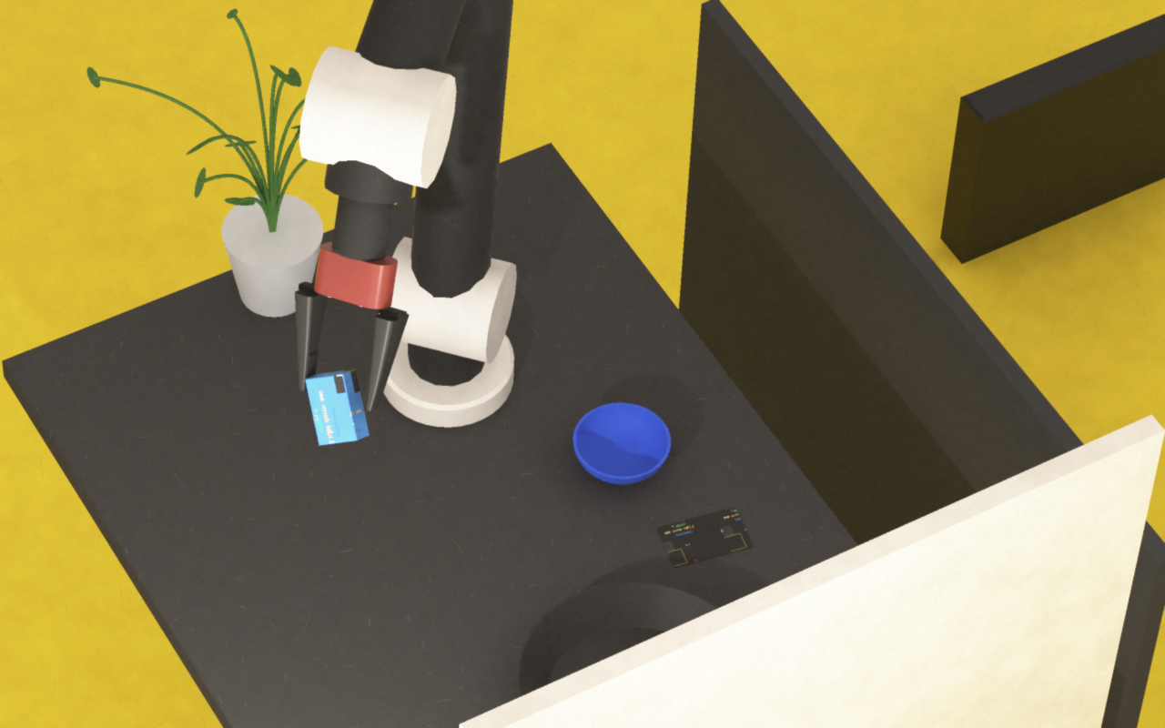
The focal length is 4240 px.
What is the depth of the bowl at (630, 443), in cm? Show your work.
Physical span ~ 9.9 cm
Edge pixels: (573, 443), (670, 443)
Apparent span = 670 - 573 = 97 px
Depth = focal length * physical span / apparent span = 4240 * 9.9 / 97 = 432.7 cm
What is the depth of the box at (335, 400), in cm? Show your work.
Physical span ~ 6.6 cm
Edge pixels: (329, 372), (344, 442)
Apparent span = sqrt((344 - 329)**2 + (442 - 372)**2) = 72 px
Depth = focal length * physical span / apparent span = 4240 * 6.6 / 72 = 388.7 cm
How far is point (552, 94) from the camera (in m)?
5.713
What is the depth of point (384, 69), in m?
3.825
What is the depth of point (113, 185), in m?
5.582
